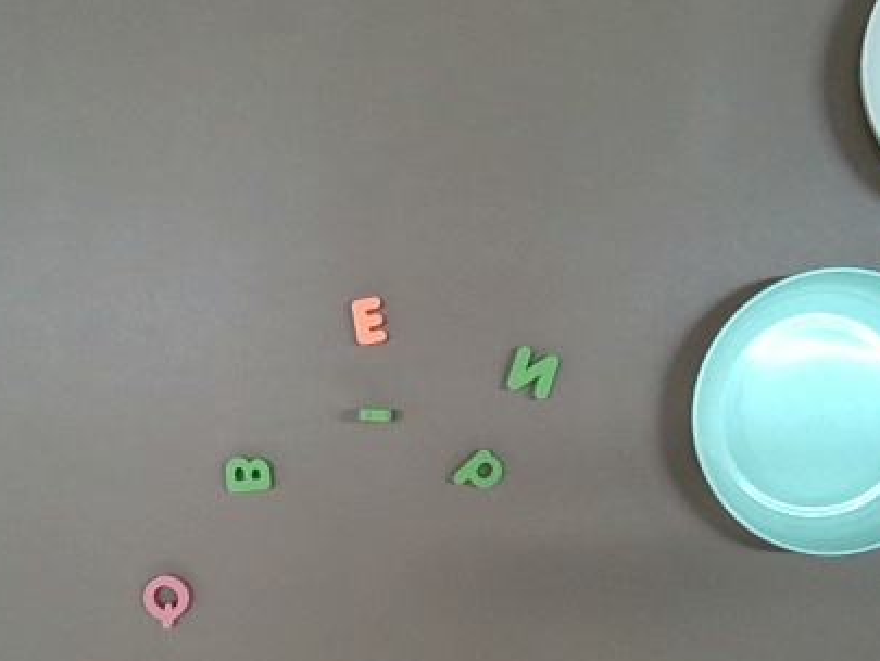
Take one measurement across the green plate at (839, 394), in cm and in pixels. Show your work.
Actual size ≈ 19.7 cm
Opposite edges: (836, 268), (836, 553)
Size in the image = 553 − 268 = 285 px
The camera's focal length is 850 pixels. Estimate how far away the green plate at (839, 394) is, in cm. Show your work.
Distance = focal length × actual size ÷ size in the image = 850 × 19.7 ÷ 285 = 58.8 cm
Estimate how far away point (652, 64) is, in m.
0.583
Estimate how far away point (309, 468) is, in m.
0.607
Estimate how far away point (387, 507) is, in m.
0.609
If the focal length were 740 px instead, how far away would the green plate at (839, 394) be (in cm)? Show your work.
Distance = focal length × actual size ÷ size in the image = 740 × 19.7 ÷ 285 = 51.2 cm
